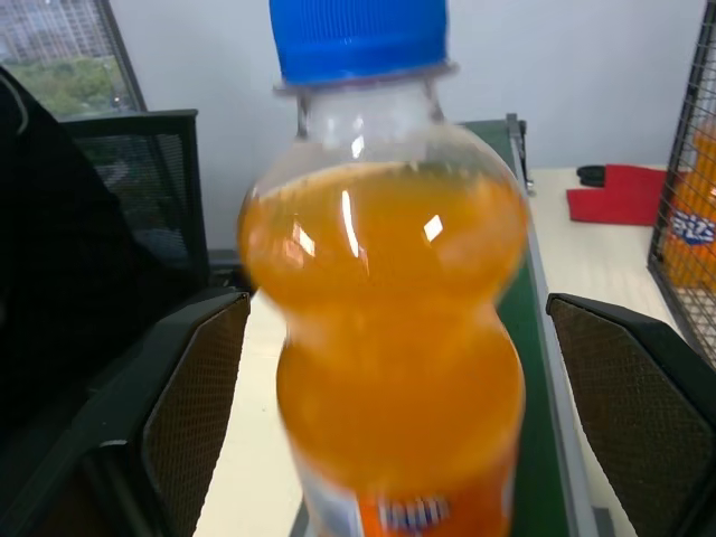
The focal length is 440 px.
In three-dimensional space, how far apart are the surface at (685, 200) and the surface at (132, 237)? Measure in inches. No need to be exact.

30 inches

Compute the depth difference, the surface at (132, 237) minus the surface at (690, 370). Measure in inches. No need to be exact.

27 inches

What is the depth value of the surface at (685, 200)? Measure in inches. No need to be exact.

13 inches

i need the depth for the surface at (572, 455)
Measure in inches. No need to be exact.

6 inches

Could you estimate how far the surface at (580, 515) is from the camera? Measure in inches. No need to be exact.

6 inches

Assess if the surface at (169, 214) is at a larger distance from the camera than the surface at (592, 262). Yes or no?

yes

